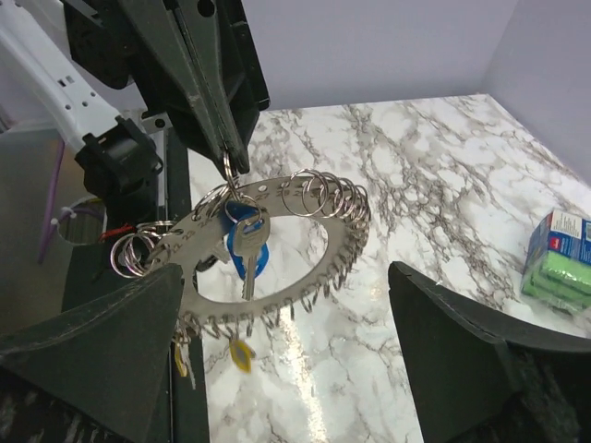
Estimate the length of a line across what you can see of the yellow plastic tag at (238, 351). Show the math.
Actual span ≈ 3.3 cm
Edge pixels: (230, 343), (250, 363)
Apparent span = √((250 - 230)² + (363 - 343)²) = 28 px
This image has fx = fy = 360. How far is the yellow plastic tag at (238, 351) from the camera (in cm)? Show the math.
Distance from the camera = focal length · actual span / apparent span = 360 · 3.3 / 28 = 42.4 cm
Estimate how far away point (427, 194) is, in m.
0.618
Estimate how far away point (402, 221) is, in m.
0.573
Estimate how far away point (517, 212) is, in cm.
60.2
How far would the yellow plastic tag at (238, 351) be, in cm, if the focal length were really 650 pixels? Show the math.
Distance from the camera = focal length · actual span / apparent span = 650 · 3.3 / 28 = 76.6 cm
